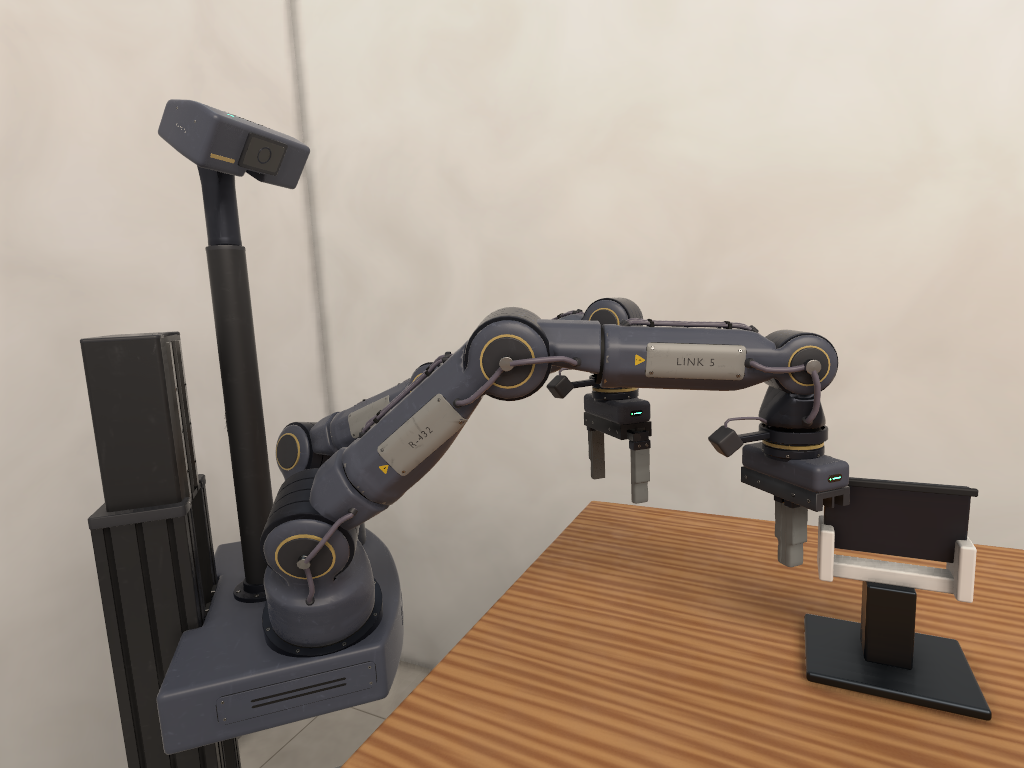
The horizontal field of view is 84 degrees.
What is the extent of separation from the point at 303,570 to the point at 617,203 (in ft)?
3.73

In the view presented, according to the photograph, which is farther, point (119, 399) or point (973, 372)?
point (973, 372)

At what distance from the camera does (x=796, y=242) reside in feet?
4.18

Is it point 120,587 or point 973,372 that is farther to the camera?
point 973,372

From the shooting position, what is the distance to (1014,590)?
0.78 m

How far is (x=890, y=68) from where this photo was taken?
3.792 feet

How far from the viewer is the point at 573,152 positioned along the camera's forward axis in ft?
4.80

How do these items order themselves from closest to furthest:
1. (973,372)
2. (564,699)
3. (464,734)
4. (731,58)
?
(464,734) → (564,699) → (973,372) → (731,58)

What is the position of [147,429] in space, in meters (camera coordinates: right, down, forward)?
(-0.493, 0.061, 0.770)

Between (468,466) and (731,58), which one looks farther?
(468,466)

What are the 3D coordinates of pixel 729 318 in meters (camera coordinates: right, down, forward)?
(0.519, -0.156, 1.360)

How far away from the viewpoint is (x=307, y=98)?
1808mm

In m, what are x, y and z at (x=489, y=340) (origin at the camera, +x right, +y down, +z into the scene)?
(-0.024, -0.046, 0.599)

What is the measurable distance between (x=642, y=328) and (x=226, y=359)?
59.8 cm

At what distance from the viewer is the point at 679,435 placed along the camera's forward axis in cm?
145.4

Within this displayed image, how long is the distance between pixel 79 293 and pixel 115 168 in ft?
1.02

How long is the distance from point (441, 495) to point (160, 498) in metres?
1.08

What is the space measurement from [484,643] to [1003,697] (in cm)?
55.6

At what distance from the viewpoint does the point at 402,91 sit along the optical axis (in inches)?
65.14

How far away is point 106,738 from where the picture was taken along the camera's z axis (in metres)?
1.34

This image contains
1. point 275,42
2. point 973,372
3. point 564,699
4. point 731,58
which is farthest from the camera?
point 275,42

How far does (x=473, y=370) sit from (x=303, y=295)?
1.42 m

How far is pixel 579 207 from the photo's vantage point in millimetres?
1478
